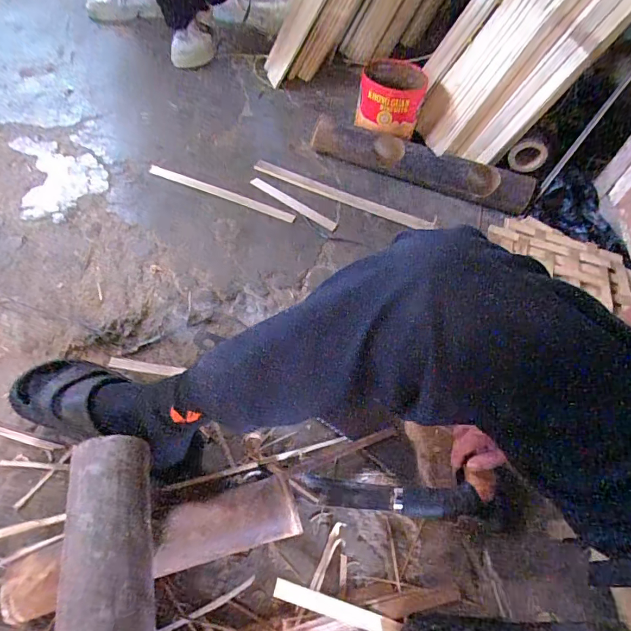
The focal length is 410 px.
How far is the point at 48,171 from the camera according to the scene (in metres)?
0.871

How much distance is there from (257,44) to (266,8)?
12.4 cm

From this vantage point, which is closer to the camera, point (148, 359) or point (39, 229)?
point (148, 359)

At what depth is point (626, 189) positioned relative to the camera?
2.518ft

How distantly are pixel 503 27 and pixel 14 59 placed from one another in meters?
1.213

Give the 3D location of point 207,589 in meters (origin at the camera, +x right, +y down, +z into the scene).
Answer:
(-0.123, 0.312, 0.470)

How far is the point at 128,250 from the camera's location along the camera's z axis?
770mm

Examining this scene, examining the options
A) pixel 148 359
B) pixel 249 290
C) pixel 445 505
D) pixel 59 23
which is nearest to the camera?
pixel 445 505

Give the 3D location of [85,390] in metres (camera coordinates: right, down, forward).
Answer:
(-0.293, 0.095, 0.527)

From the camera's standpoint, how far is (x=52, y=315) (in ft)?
2.216

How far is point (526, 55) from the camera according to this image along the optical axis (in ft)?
2.674

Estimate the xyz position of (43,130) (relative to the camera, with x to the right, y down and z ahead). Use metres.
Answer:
(-0.626, -0.425, 0.950)

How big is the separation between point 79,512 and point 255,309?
0.393 meters

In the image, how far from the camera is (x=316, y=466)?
566mm

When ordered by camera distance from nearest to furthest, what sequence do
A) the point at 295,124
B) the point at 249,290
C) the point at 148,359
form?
the point at 148,359 < the point at 249,290 < the point at 295,124

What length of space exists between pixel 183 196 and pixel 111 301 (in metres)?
0.285

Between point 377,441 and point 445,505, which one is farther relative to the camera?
point 377,441

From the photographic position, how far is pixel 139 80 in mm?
1167

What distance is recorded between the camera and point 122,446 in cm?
45.5

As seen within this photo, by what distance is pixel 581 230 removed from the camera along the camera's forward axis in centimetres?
83.1

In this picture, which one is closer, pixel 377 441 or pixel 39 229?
pixel 377 441

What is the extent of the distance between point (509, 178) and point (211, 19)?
1.024 m

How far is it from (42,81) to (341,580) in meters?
1.314
